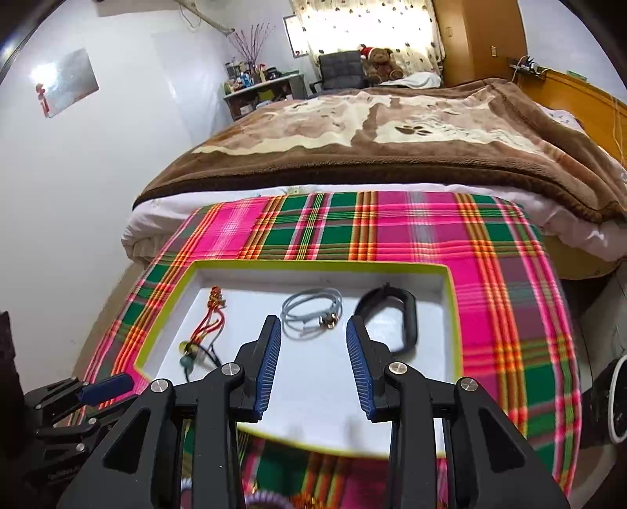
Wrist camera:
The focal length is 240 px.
Roughly how far is the spot at pixel [279, 142] from the spot at pixel [172, 113] in the actual scene? 53.4 in
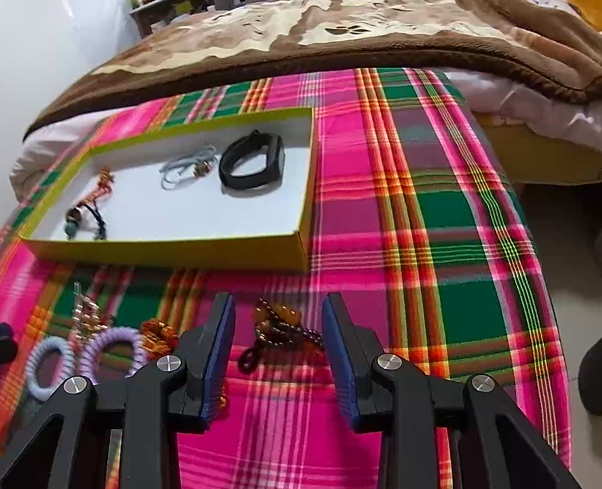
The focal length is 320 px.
Roughly how far is the spot at pixel [90, 69] from the spot at pixel [320, 453] in the actual scene? 88.1 in
